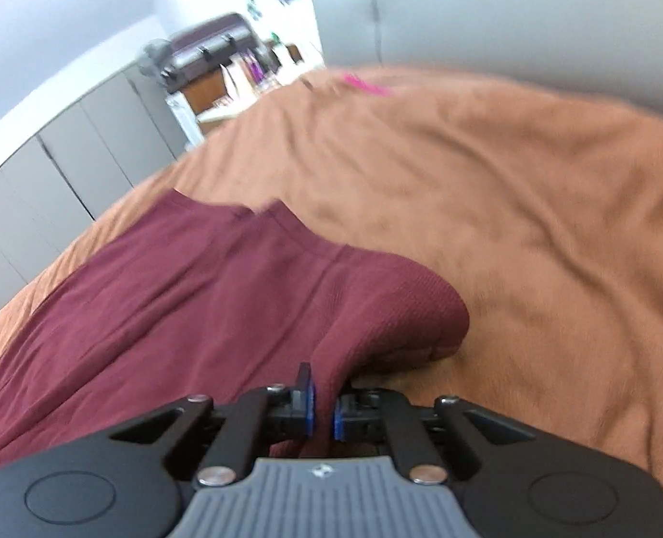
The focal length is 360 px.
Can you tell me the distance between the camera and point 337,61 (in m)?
0.792

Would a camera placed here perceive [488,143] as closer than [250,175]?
Yes

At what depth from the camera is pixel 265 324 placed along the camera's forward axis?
0.217 metres

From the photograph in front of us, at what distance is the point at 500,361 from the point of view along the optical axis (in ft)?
0.480

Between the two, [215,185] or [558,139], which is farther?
[215,185]

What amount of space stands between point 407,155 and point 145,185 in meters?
0.479

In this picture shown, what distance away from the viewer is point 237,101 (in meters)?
1.188

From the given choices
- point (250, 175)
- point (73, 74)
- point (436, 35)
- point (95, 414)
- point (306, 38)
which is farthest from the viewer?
point (73, 74)

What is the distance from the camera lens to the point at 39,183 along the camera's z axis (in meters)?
2.128

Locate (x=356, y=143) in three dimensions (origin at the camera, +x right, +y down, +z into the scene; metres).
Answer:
(0.026, -0.131, 0.360)

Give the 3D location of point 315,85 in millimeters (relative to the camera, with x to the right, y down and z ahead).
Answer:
(-27, -325, 581)

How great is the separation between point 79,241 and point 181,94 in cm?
115.1

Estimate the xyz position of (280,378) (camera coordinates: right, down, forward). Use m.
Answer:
(-0.026, 0.057, 0.180)

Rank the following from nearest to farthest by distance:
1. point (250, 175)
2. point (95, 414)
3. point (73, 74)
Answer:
point (95, 414)
point (250, 175)
point (73, 74)

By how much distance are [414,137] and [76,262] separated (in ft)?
1.769

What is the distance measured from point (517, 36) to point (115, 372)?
0.651m

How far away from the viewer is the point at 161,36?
2.243 meters

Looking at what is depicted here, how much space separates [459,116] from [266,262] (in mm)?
198

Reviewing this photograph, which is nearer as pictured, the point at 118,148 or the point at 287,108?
the point at 287,108

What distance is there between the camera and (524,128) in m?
0.225

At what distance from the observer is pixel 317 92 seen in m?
0.553

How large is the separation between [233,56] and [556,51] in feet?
4.693

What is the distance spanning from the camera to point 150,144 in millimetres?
2575
